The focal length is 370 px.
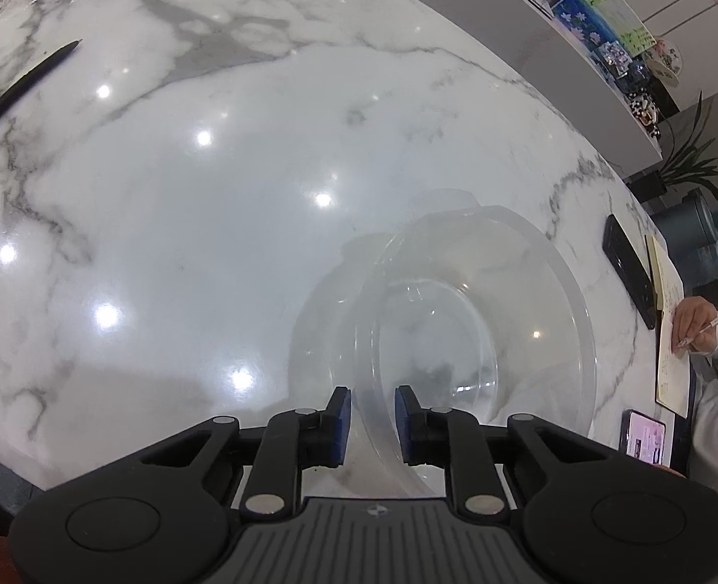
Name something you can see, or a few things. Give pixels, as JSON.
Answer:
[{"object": "clear plastic bowl", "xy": [488, 323]}, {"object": "black pen", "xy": [22, 87]}]

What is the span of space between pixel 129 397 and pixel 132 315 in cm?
4.2

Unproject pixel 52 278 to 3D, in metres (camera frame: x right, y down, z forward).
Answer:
(-0.163, -0.009, 0.150)

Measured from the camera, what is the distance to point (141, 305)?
0.171 meters

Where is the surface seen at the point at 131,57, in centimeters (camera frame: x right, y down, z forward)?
(-16.7, -17.1, 19.5)

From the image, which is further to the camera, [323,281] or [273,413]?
[323,281]

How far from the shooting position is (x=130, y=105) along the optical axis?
0.620ft

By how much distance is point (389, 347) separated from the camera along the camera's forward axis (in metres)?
0.213

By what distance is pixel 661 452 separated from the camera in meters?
0.361

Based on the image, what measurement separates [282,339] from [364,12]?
1.121 feet

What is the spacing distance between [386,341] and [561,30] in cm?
146.9

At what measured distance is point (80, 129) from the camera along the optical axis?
0.560 ft

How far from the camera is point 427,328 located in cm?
22.4

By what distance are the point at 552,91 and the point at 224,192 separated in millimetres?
1497

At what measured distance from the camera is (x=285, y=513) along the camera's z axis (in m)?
0.057

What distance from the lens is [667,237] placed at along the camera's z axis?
1.364m

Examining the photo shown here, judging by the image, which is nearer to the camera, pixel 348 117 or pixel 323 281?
pixel 323 281

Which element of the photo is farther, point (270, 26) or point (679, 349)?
point (679, 349)
